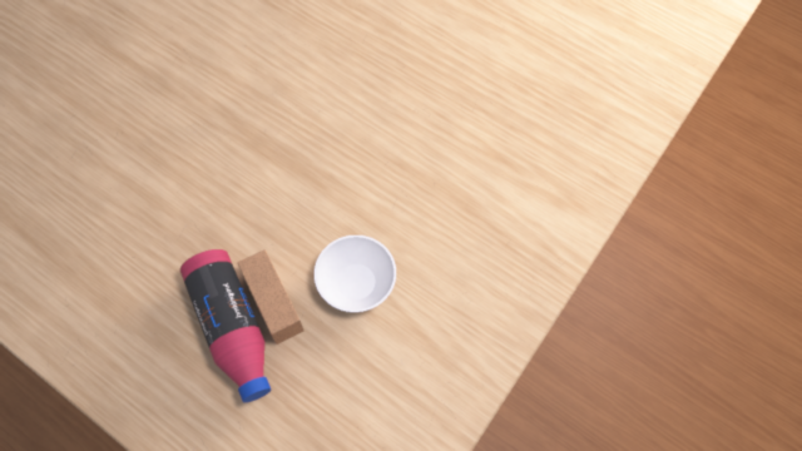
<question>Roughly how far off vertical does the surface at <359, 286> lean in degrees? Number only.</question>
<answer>90</answer>
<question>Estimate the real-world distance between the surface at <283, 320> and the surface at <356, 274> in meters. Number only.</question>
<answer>0.102</answer>
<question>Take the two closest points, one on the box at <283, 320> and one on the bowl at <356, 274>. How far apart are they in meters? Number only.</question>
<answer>0.031</answer>
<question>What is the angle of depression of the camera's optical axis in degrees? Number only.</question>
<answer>65</answer>
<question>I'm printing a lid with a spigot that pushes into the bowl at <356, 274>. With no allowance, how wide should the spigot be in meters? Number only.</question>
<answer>0.083</answer>
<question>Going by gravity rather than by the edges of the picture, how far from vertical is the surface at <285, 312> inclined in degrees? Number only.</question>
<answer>90</answer>
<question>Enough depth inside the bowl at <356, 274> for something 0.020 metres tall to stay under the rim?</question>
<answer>yes</answer>
